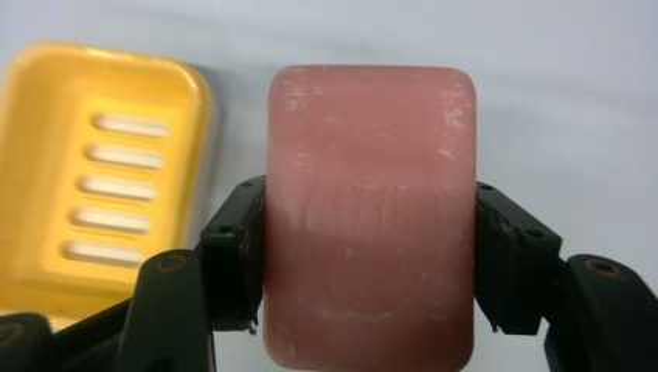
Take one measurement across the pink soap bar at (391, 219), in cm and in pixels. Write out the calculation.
Physical size ≈ 4.5 cm
Edges: (265, 216), (473, 221)
Size in pixels = sqrt((473 - 265)^2 + (221 - 216)^2) = 208 px
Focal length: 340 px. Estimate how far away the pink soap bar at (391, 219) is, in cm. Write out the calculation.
Depth = focal length * physical size / size in pixels = 340 * 4.5 / 208 = 7.4 cm
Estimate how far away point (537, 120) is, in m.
0.205
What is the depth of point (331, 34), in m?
0.204
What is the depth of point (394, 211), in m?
0.070
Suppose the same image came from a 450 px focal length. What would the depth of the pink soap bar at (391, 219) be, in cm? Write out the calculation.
Depth = focal length * physical size / size in pixels = 450 * 4.5 / 208 = 9.7 cm
